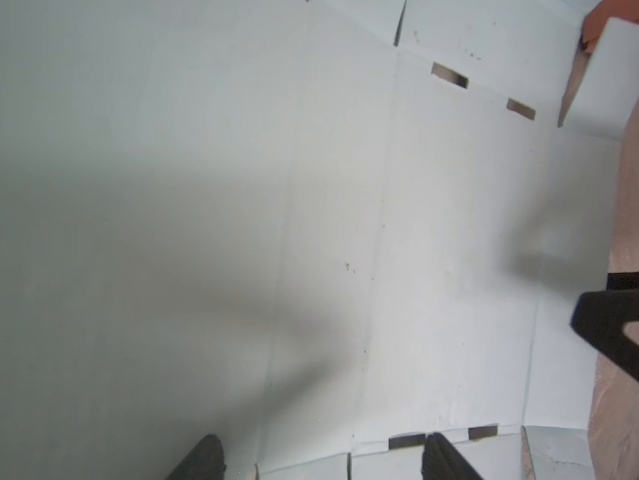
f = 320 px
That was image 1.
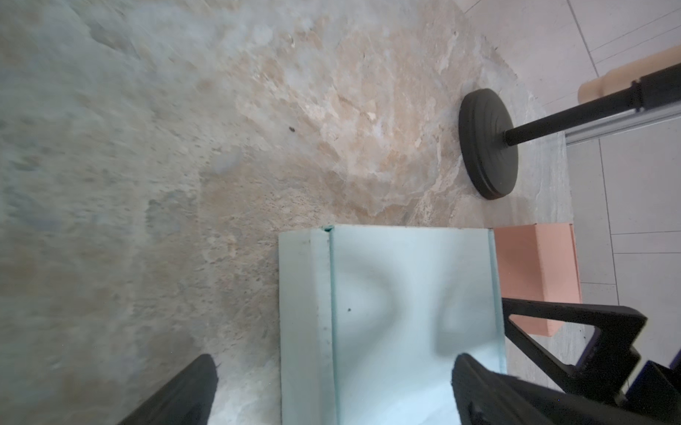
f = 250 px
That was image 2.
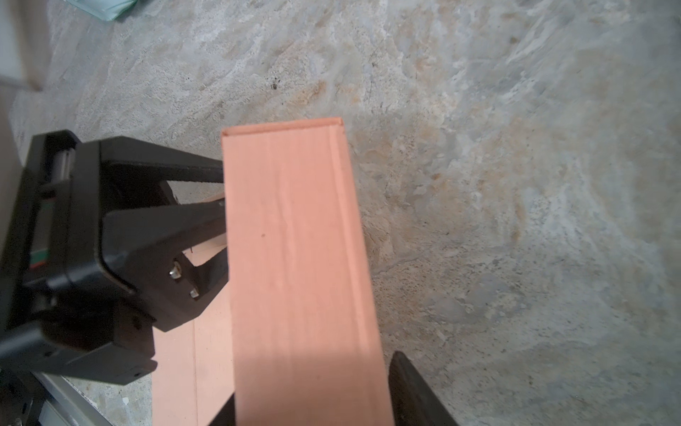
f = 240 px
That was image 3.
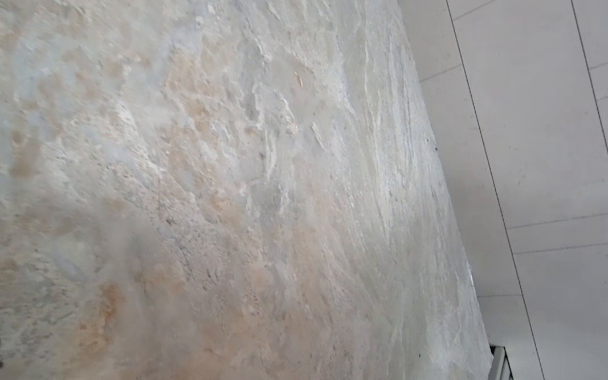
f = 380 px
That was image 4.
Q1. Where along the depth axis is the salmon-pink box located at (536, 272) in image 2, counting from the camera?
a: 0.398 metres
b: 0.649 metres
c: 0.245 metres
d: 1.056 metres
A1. c

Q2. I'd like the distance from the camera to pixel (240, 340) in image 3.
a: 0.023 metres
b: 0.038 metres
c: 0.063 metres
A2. c

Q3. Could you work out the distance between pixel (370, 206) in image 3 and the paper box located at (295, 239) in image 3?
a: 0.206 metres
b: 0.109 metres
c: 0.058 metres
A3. b

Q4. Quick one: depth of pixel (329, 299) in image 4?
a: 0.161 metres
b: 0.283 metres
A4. b

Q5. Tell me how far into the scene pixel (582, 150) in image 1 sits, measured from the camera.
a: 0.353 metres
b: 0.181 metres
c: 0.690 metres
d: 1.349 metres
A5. b

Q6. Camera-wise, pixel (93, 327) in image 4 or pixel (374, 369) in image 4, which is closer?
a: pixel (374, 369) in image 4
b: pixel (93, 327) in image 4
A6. b

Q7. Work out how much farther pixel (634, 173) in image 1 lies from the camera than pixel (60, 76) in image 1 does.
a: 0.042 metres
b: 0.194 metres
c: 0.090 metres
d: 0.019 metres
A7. b

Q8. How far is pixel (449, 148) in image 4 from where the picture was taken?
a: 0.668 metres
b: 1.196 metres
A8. a

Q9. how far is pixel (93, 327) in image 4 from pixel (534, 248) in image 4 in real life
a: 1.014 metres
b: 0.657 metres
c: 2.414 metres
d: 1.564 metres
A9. b

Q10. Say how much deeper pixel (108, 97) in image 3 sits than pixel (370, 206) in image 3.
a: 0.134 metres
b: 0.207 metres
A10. a

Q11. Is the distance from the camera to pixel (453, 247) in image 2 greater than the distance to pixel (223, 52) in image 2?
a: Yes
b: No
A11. a

